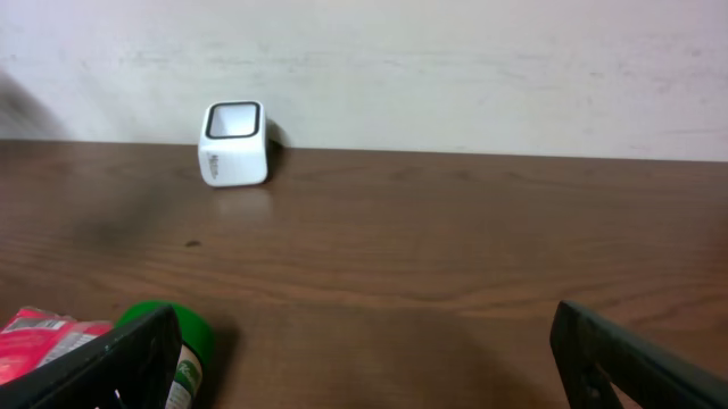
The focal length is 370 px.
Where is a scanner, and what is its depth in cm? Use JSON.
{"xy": [237, 143], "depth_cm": 48.2}
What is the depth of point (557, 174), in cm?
53.0
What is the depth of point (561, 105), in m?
0.544
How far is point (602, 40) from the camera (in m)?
0.495
